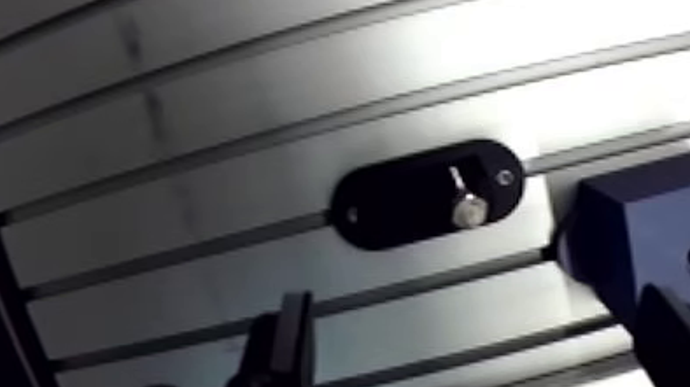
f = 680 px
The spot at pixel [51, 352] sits 15.3 in from the camera.
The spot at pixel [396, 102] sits 14.1 in from the camera.
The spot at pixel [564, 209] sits 14.0 in from the camera.
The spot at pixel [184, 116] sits 14.1 in from the camera.
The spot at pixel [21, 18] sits 13.8 in from the camera.
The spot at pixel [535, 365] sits 14.8 in from the camera.
